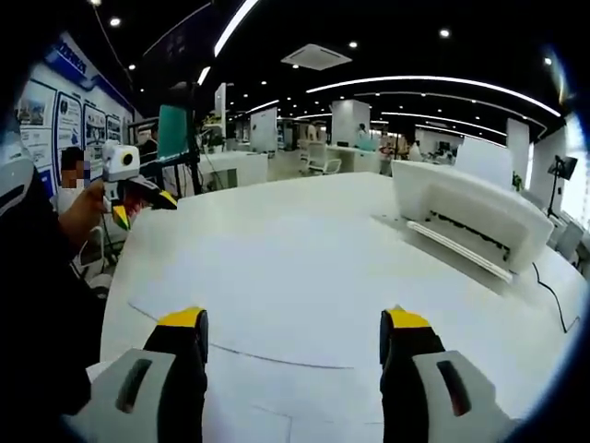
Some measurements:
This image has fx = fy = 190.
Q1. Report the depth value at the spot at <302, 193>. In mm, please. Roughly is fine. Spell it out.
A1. six hundred twenty-seven millimetres

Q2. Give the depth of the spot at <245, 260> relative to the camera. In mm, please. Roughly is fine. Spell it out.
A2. two hundred ninety-two millimetres

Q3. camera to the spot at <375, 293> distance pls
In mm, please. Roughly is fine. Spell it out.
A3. two hundred twenty-three millimetres

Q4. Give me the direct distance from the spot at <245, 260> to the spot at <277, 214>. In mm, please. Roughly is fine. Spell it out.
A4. one hundred ninety-one millimetres

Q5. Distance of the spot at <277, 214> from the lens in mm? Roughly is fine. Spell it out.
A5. four hundred sixty-one millimetres

